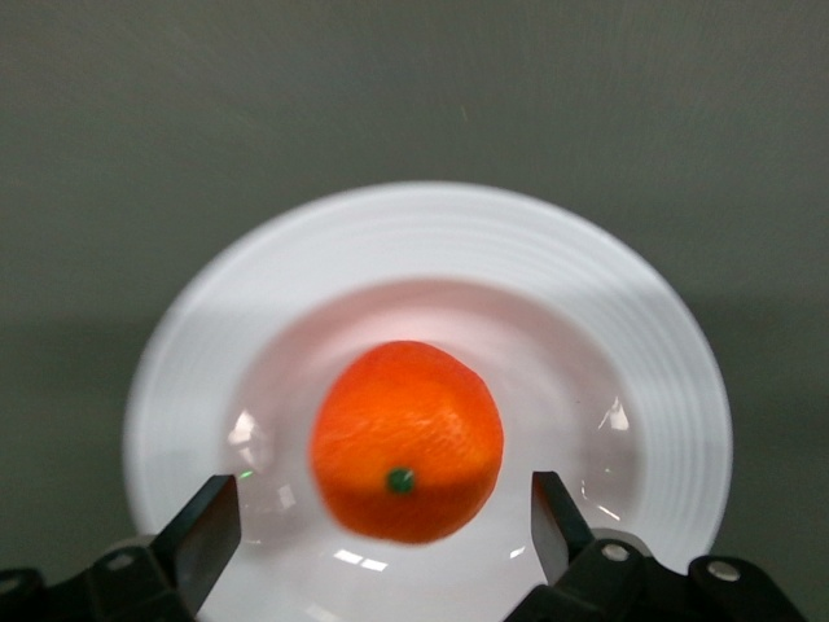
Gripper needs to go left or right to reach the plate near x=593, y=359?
Right
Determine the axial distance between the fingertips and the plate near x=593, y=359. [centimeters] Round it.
3cm
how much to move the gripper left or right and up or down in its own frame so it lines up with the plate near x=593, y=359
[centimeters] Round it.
8cm to the right; 4cm up
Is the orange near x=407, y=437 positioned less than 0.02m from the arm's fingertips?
No
